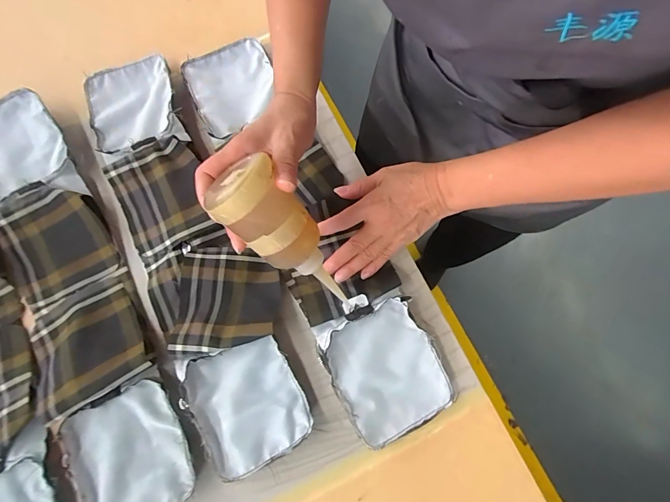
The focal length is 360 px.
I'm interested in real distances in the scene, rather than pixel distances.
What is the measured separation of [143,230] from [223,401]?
22.8 centimetres

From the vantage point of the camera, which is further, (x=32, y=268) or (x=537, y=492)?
(x=32, y=268)

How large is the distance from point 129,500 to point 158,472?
33 mm

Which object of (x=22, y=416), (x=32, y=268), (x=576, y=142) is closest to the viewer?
(x=576, y=142)

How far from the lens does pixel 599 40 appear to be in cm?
18.8

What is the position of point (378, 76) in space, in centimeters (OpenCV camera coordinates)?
(7.0, -27.8, 57.7)

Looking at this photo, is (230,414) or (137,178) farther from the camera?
(137,178)

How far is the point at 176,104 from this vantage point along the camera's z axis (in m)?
0.468

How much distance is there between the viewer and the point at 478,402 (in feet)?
1.310

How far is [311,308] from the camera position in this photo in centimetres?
40.9

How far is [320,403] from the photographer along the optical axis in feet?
1.327

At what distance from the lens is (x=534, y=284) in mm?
1211

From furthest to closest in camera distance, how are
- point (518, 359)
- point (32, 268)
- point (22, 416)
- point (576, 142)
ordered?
1. point (518, 359)
2. point (32, 268)
3. point (22, 416)
4. point (576, 142)

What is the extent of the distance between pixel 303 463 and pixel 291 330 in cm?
14.0

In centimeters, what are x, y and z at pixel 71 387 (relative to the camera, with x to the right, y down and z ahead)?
(-27.0, 14.0, 37.1)

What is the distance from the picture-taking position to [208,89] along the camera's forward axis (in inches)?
18.81

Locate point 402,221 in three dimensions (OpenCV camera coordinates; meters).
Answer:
(0.073, -0.033, 0.397)

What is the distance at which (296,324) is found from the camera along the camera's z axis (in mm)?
425

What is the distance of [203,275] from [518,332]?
1.065 m

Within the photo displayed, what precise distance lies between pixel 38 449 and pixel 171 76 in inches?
18.29

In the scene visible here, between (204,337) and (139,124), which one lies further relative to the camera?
(139,124)

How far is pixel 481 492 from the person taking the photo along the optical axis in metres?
0.381

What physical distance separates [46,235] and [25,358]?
0.472 feet
